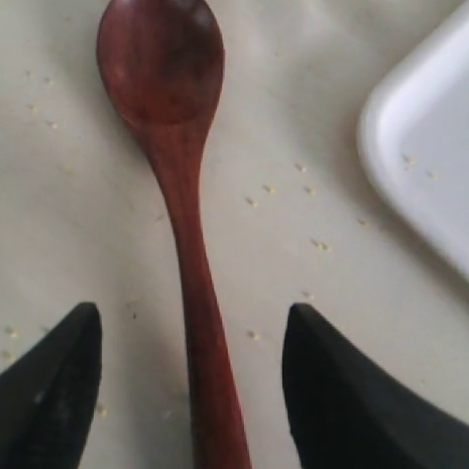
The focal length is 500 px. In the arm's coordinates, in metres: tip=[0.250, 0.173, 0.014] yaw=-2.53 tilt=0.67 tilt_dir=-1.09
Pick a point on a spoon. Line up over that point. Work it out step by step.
Spoon: pixel (161, 60)
Going straight down, the gripper lands at: (185, 342)
Error right in the picture ≈ -0.010 m
Error up in the picture ≈ 0.089 m
Picture right, in the arm's axes = (cos(yaw), sin(yaw)) = (cos(-2.53), sin(-2.53)) = (-0.819, -0.574)
Picture up, in the arm's axes = (-sin(yaw), cos(yaw)) = (0.574, -0.819)
Move = error right · picture right + error up · picture up = -0.010 · (-0.819, -0.574) + 0.089 · (0.574, -0.819) = (0.059, -0.067) m
Target = tip + move = (0.250, 0.173) + (0.059, -0.067) = (0.309, 0.106) m
Distance to move = √(0.059² + (-0.067)²) = 0.089 m
Lined up before moving (within 0.02 m)? 0.089 ≥ 0.02, so no
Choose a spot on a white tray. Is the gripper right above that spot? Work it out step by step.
White tray: pixel (441, 131)
Going straight down, the gripper lands at: (185, 342)
Error right in the picture ≈ 0.092 m
Error up in the picture ≈ 0.076 m
Picture right, in the arm's axes = (cos(yaw), sin(yaw)) = (cos(-2.53), sin(-2.53)) = (-0.819, -0.574)
Picture up, in the arm's axes = (-sin(yaw), cos(yaw)) = (0.574, -0.819)
Move = error right · picture right + error up · picture up = 0.092 · (-0.819, -0.574) + 0.076 · (0.574, -0.819) = (-0.032, -0.115) m
Target = tip + move = (0.250, 0.173) + (-0.032, -0.115) = (0.218, 0.058) m
Distance to move = √((-0.032)² + (-0.115)²) = 0.119 m
Lined up (within 0.02 m)? 0.119 ≥ 0.02, so no
